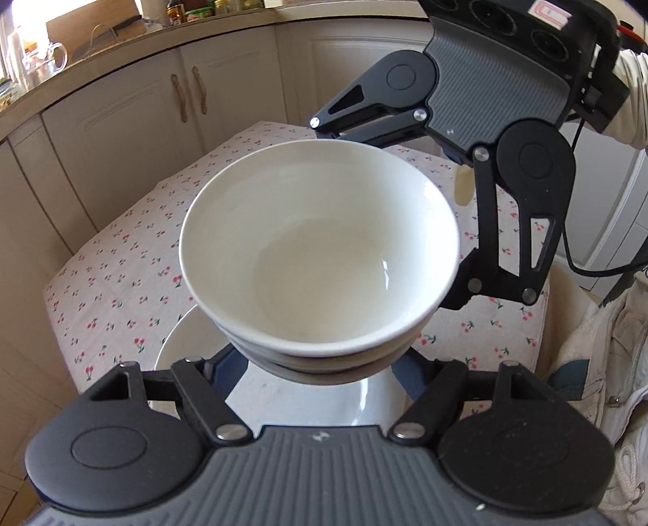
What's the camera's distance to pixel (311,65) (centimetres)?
79.9 centimetres
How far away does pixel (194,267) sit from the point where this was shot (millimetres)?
104 millimetres
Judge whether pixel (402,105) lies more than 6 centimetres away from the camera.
Yes
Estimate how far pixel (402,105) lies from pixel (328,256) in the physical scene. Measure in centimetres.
9.3 centimetres
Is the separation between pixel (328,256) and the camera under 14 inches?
Yes
